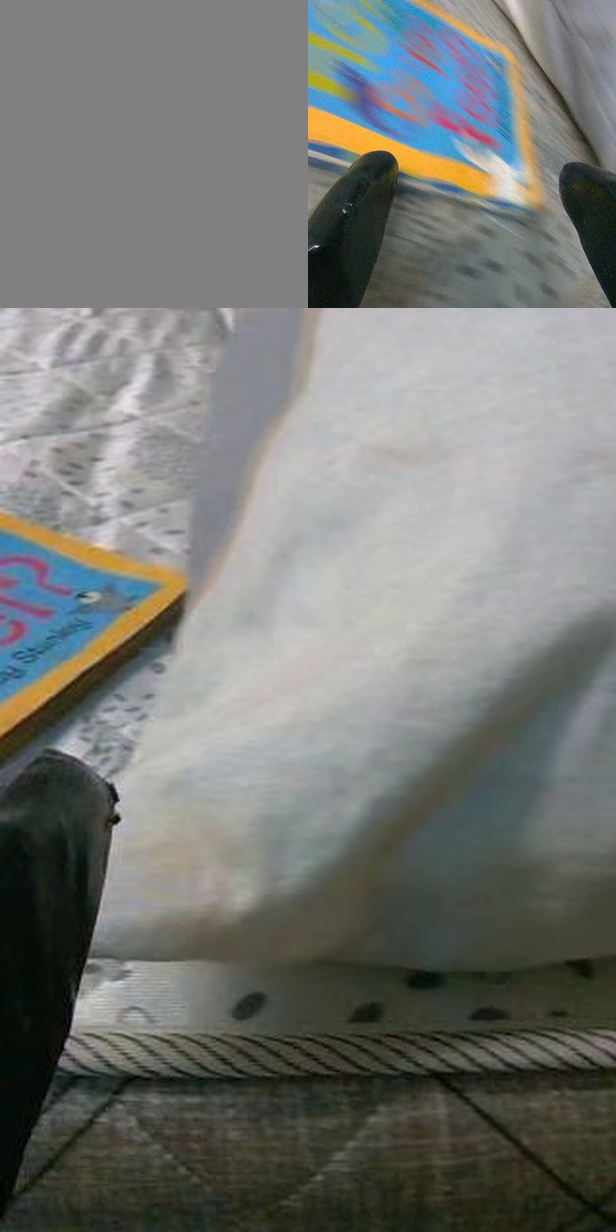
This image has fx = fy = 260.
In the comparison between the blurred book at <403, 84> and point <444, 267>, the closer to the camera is point <444, 267>.
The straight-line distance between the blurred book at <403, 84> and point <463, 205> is 7 centimeters.
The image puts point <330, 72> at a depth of 12 centimeters.
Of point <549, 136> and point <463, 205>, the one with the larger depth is point <549, 136>.
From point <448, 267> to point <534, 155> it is 10 centimeters.
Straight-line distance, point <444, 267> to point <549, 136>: 14 centimeters.
